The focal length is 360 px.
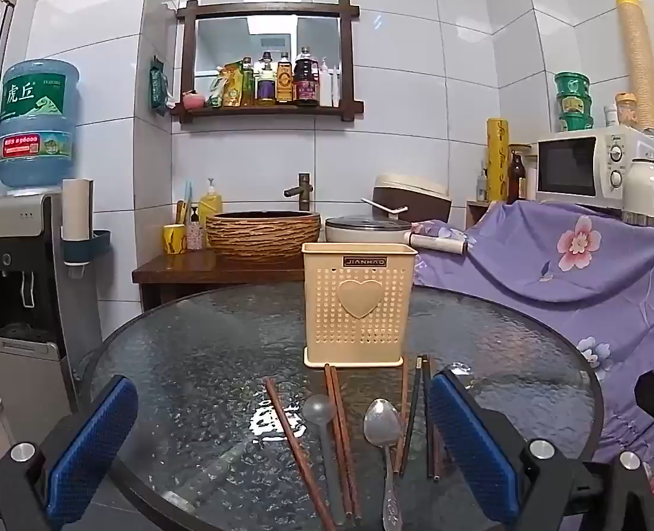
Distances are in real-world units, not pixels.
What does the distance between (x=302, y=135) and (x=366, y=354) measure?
45.43 inches

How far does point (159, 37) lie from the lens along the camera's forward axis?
41.72 inches

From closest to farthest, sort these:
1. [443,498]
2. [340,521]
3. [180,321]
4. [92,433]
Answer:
[92,433]
[340,521]
[443,498]
[180,321]

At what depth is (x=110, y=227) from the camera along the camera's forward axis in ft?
3.280

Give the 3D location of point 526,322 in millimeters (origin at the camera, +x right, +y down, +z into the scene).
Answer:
(394, 108, 627)

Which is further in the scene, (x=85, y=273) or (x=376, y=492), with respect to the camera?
(x=85, y=273)

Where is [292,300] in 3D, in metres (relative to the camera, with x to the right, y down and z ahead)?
(-0.073, 0.074, 0.764)

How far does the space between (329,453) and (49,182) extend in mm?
1035

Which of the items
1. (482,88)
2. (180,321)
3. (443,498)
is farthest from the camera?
(482,88)

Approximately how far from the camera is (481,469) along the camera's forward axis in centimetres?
7.7

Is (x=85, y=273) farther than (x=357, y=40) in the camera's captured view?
No

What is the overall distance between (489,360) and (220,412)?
1.245 feet

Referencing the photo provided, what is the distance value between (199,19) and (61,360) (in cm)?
143.2

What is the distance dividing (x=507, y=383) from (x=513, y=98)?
4.754 ft

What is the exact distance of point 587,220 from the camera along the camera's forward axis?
0.826 m

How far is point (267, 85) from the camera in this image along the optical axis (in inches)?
49.97

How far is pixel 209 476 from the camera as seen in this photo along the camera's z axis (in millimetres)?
256

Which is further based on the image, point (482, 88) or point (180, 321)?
point (482, 88)

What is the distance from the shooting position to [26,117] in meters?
0.674

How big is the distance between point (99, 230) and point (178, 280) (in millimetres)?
331

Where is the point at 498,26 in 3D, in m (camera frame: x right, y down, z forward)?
(0.869, -1.137, 1.326)

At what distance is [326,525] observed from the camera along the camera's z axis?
0.693 feet

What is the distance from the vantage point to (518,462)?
6.8 centimetres
